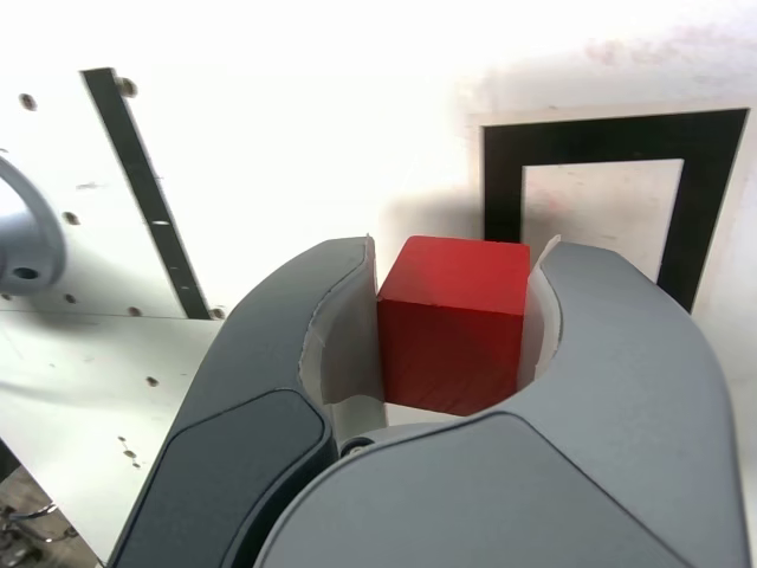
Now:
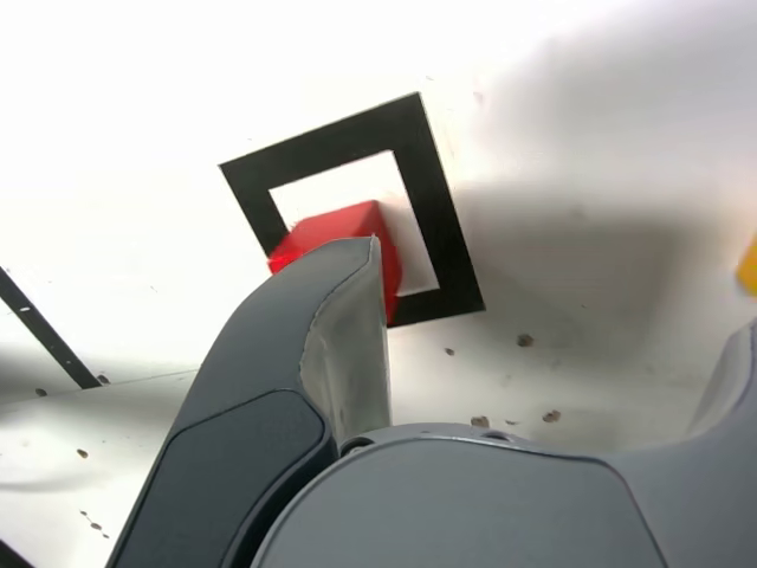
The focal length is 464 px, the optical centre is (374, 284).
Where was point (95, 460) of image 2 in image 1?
[161, 391]
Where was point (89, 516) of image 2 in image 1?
[126, 443]
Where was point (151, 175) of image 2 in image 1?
[395, 119]
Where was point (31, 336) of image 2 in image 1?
[154, 252]
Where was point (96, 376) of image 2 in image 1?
[210, 309]
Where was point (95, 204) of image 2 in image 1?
[309, 132]
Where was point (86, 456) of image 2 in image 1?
[156, 385]
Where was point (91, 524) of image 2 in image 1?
[125, 451]
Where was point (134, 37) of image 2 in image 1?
out of view
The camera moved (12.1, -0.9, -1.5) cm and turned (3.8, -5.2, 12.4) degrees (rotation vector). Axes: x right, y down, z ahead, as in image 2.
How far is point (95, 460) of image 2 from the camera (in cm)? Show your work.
Same point in image 1: (161, 391)
Lens distortion: small
Corrected for the turn = (161, 391) rotated by (-3.8, 5.2, -12.4) degrees = (236, 458)
Shift in x = 236 − 95 = 141 px
Pixels from centre = 236 − 374 = -138 px
Depth = (focal length × move right − pixels from centre × move ahead) / shift = (464 × 12.1 − (-138) × (-1.5)) / 141 = (5614.4 − 207) / 141 = 5407.4 / 141 = 38.4 cm
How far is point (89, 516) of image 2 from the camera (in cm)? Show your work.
Same point in image 1: (126, 443)
Lens distortion: small
Corrected for the turn = (126, 443) rotated by (-3.8, 5.2, -12.4) degrees = (213, 516)
Shift in x = 213 − 89 = 124 px
Pixels from centre = 213 − 374 = -161 px
Depth = (focal length × move right − pixels from centre × move ahead) / shift = (464 × 12.1 − (-161) × (-1.5)) / 124 = (5614.4 − 241.5) / 124 = 5372.9 / 124 = 43.3 cm
